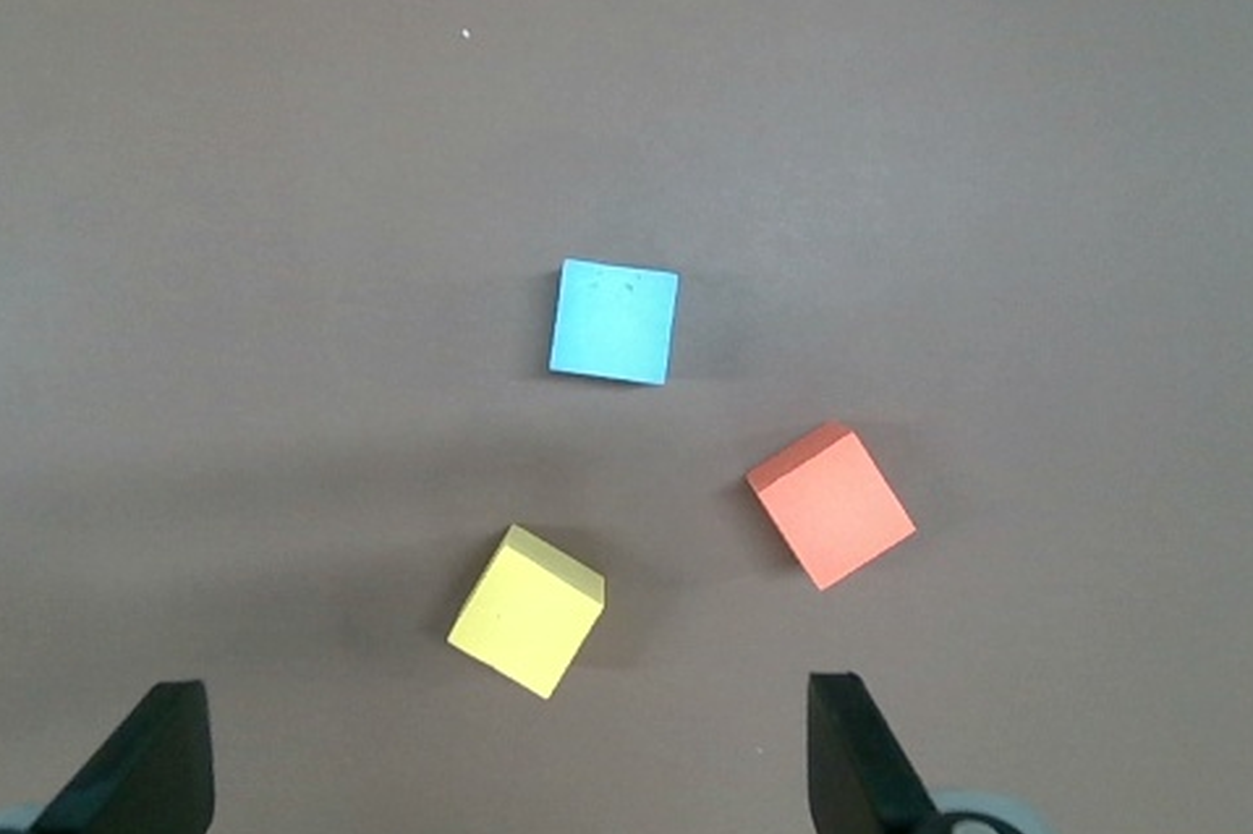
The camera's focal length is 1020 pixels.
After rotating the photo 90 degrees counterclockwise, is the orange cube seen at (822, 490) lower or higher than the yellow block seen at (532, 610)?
higher
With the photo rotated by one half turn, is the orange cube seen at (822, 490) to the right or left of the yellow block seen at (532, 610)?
left
